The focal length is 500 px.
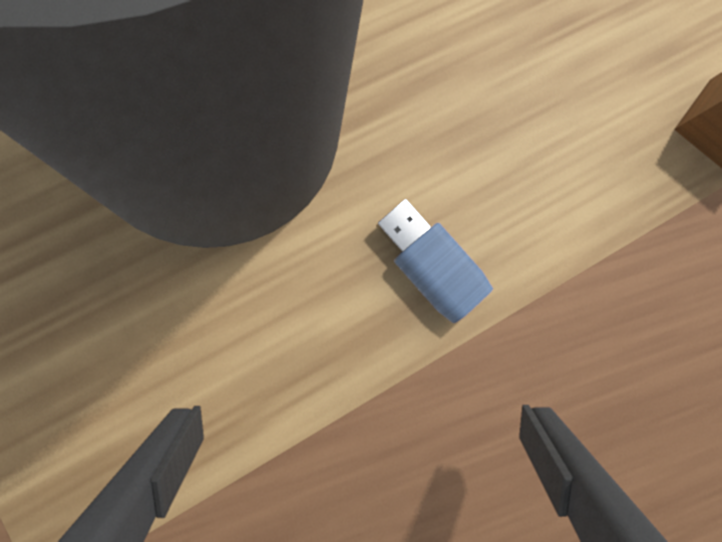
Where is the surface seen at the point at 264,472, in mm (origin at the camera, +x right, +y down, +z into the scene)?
(-28, 59, 146)

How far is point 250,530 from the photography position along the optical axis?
0.471 feet

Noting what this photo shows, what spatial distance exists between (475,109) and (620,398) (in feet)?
0.351

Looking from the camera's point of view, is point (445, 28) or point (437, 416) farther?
point (445, 28)

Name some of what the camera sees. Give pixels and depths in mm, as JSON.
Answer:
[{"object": "plug", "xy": [434, 262], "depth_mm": 151}, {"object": "mug", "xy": [182, 105], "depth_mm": 69}]

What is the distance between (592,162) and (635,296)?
48 mm

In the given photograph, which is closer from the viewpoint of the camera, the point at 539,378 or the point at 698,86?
the point at 539,378

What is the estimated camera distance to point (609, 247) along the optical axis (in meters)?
0.170

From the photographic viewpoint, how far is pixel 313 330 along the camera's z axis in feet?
0.506

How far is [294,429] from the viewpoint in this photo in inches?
5.87

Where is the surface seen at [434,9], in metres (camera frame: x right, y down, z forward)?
(0.026, -0.092, 0.176)

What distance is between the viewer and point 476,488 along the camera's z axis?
153 millimetres

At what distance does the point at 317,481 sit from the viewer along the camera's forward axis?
14.8 cm

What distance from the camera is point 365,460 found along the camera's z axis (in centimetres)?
15.0

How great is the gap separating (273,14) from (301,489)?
0.421ft

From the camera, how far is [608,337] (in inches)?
6.50

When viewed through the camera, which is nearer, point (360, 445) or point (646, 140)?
point (360, 445)

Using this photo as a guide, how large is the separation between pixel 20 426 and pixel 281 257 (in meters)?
0.087
